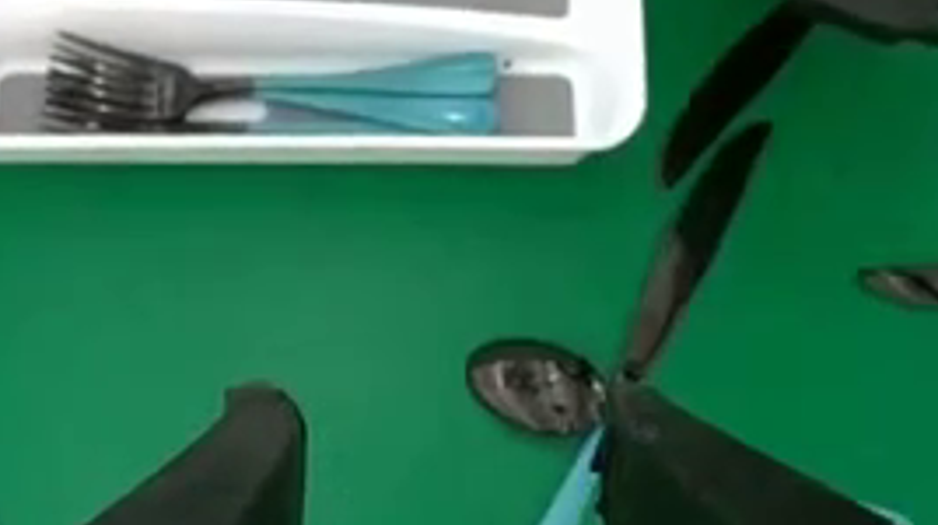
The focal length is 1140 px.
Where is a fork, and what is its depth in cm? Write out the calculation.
Pixel: (117, 92)
Endpoints: (46, 82), (491, 101)
Apparent size = √((491 − 46)² + (101 − 82)²) = 445 px
True size ≈ 17.3 cm
Distance = focal length × true size / apparent size = 1140 × 17.3 / 445 = 44.3 cm
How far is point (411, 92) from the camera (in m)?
0.45
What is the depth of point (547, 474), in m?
0.42
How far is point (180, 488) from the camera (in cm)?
8.1
